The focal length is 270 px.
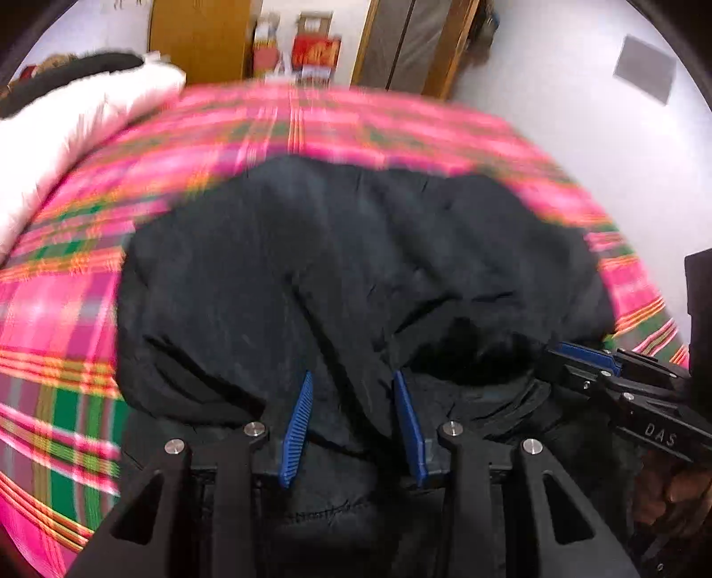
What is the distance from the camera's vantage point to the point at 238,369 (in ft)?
0.390

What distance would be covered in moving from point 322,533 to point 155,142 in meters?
0.635

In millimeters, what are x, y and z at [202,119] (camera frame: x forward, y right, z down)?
(452, -344, -431)

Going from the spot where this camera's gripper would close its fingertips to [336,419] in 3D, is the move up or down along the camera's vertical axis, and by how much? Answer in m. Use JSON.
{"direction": "down", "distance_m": 0.020}

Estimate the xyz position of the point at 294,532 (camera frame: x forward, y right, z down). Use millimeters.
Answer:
(94, -27, 107)

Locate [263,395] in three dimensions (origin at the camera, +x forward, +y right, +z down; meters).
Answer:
(0.118, -0.041, 0.041)

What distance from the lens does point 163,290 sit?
11.8 cm

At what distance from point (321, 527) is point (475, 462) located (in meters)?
0.088

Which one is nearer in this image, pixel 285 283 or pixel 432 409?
pixel 432 409

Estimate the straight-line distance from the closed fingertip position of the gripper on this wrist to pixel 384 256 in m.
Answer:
0.069

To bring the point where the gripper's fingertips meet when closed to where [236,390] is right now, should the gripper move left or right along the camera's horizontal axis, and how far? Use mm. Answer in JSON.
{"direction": "left", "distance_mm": 55}

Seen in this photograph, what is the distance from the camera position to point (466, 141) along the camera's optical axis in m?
0.602

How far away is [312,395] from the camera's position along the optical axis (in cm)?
12.2

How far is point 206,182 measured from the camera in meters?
0.292

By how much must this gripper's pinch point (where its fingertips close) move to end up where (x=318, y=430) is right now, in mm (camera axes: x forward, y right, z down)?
(-10, -16, 24)

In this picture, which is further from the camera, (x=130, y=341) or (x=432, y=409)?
(x=130, y=341)

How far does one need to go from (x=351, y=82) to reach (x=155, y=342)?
277.6 centimetres

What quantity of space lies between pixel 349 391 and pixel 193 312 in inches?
3.37

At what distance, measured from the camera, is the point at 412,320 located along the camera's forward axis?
0.143 metres

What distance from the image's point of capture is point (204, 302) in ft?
0.404

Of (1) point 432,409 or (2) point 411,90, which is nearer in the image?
(1) point 432,409

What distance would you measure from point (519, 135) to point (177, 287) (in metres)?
1.148

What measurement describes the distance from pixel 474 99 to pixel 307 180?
2.540m

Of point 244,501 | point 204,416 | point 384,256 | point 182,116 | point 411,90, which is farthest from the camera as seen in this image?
point 411,90

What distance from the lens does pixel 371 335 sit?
0.135m

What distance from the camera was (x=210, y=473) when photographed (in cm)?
5.9

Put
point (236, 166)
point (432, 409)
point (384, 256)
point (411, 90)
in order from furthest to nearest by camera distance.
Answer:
point (411, 90)
point (236, 166)
point (384, 256)
point (432, 409)
